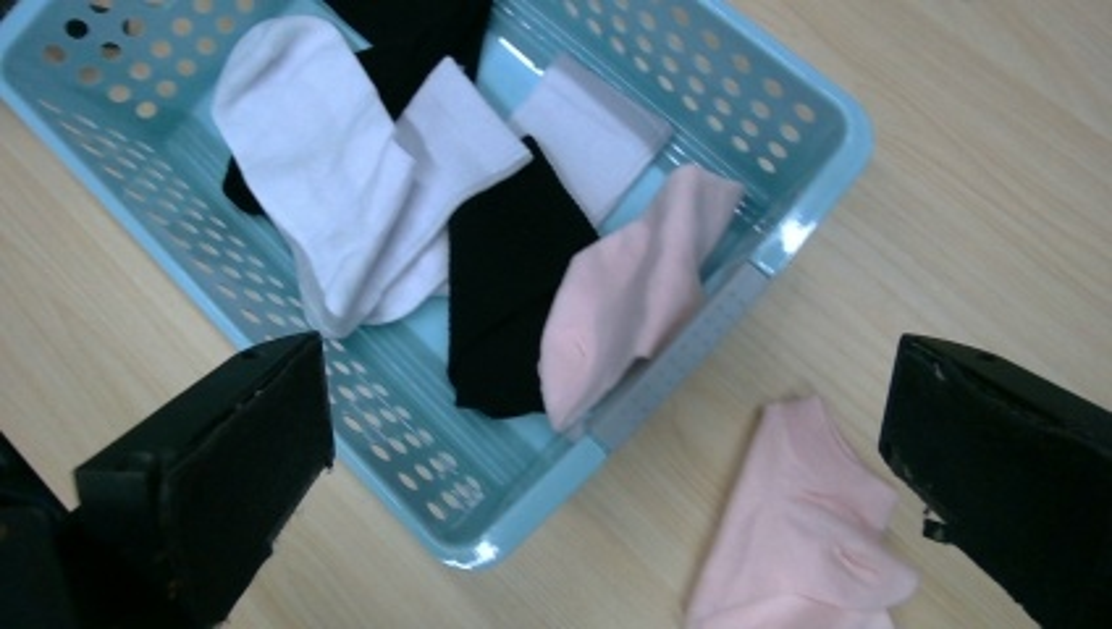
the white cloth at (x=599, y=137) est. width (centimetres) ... 4.9
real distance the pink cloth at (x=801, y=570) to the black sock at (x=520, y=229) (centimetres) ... 19.4
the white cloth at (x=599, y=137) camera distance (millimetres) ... 279
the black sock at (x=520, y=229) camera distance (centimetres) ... 26.3
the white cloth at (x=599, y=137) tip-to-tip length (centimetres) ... 7.0
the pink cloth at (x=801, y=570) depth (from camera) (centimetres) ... 24.4
